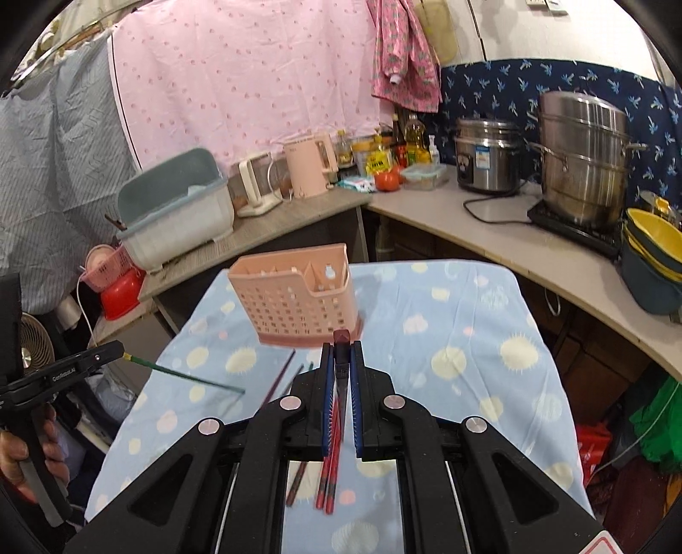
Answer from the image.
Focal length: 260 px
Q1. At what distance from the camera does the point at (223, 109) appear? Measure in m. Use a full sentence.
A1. In camera coordinates, the point at (223, 109) has a depth of 0.773 meters.

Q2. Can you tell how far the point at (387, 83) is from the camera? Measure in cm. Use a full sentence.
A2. The depth of the point at (387, 83) is 91.9 centimeters.

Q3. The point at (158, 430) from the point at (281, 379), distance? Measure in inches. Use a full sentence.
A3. A straight line from the point at (158, 430) to the point at (281, 379) would be 9.7 inches long.

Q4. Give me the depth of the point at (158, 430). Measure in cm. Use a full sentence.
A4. In this image, the depth of the point at (158, 430) is roughly 31.7 centimeters.

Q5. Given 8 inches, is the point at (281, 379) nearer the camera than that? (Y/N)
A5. N

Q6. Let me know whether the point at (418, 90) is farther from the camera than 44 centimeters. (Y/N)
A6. Y

